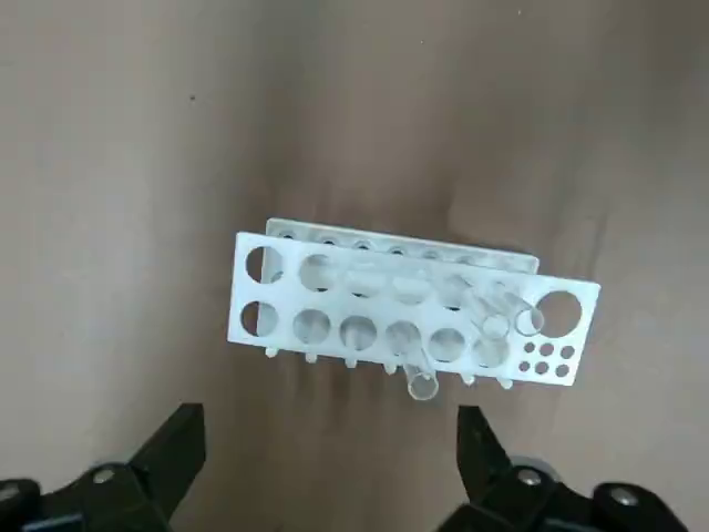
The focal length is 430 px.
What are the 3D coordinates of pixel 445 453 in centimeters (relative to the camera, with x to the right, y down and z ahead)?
(8.2, 16.7, 39.4)

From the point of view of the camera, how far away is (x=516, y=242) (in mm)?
352

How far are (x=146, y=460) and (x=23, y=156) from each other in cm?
33.8

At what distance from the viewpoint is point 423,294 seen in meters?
0.262

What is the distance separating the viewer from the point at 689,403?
15.10 inches

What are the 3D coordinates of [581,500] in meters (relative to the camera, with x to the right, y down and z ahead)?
(0.051, 0.052, 0.096)

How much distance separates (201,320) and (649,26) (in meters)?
0.418

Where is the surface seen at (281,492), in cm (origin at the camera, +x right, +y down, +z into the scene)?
(-7.0, 20.7, 40.2)

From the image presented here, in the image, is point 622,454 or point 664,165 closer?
point 664,165

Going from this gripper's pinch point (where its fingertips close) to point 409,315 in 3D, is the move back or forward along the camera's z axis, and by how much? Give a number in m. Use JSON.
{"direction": "forward", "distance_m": 0.107}

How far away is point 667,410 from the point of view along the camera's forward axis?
0.385 meters

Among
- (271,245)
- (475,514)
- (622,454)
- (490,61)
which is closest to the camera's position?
(475,514)

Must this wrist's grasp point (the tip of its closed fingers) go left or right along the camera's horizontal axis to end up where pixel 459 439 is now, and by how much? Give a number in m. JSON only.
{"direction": "right", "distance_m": 0.042}

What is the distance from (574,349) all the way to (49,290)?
0.409m

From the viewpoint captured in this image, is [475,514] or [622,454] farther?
[622,454]

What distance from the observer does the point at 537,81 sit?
325 mm

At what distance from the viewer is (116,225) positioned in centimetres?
34.8

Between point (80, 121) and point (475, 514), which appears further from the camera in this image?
point (80, 121)

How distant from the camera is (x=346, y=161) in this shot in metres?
0.338

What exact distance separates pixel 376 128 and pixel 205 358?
0.241 meters

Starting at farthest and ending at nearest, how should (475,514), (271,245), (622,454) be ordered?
1. (622,454)
2. (271,245)
3. (475,514)

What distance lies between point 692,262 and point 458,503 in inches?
11.71

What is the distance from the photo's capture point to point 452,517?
0.077 metres

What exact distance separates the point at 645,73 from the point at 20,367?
1.866 feet

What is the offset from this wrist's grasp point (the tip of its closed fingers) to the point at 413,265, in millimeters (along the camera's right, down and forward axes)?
(42, -55, 101)

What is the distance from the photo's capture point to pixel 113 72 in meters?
0.323

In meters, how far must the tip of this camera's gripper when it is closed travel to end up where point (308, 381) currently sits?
0.229
